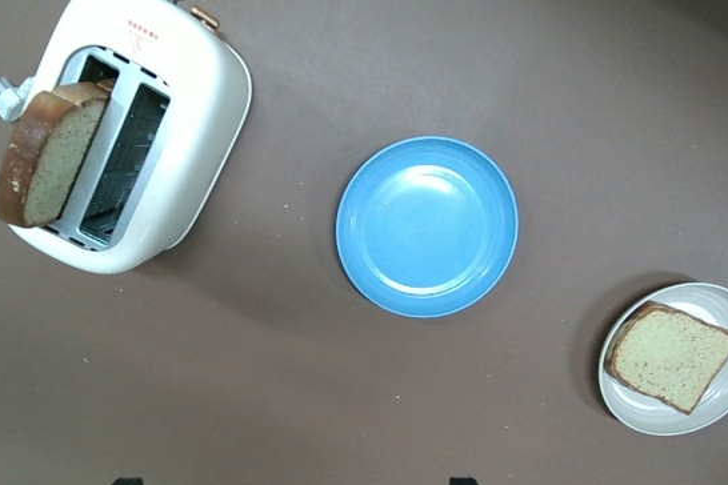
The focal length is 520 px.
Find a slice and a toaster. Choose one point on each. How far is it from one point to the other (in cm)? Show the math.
Slice: pixel (666, 355), depth ≈ 61.6 cm
Toaster: pixel (174, 117), depth ≈ 39.2 cm
Offset across the image ≈ 56.2 cm
Depth offset = 61.6 − 39.2 = 22.4 cm
Straight-line distance = √(offset across the image² + depth offset²) = √(56.2² + 22.4²) = 60.5 cm
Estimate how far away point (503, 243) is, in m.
0.57
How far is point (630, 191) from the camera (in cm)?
58.0
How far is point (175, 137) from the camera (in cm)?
39.5
